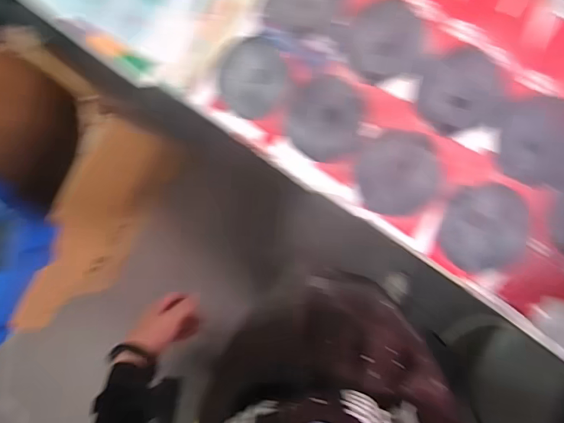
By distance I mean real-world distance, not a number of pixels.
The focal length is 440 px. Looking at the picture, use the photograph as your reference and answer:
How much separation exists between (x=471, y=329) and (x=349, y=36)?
1111mm

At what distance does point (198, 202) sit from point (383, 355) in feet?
5.17

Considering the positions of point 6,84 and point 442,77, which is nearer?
point 442,77

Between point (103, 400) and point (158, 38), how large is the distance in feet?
2.12

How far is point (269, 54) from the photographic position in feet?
2.64

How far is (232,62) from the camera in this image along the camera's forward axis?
82.3 centimetres

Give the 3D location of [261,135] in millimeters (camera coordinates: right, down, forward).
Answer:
(-37, -138, 803)

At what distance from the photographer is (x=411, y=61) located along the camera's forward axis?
75.7 cm

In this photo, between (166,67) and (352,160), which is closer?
(352,160)

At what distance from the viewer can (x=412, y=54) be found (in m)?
0.75

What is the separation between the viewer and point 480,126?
0.75 meters

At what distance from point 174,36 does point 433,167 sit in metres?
0.54

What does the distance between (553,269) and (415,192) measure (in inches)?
9.77

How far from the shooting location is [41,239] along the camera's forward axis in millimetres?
998

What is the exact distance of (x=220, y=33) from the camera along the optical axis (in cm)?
82.7

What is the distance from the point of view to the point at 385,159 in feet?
2.51

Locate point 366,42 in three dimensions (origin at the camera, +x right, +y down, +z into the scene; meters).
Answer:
(0.147, -0.295, 0.768)

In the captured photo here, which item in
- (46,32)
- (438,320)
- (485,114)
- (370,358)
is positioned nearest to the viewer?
(370,358)

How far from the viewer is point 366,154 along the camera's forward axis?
0.77 m

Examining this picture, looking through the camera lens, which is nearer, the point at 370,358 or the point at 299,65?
the point at 370,358

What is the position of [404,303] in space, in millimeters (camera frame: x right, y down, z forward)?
(416, 313, 1505)

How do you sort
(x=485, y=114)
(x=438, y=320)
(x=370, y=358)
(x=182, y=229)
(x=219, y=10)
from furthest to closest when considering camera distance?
1. (x=182, y=229)
2. (x=438, y=320)
3. (x=219, y=10)
4. (x=485, y=114)
5. (x=370, y=358)

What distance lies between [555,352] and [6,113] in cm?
142.5
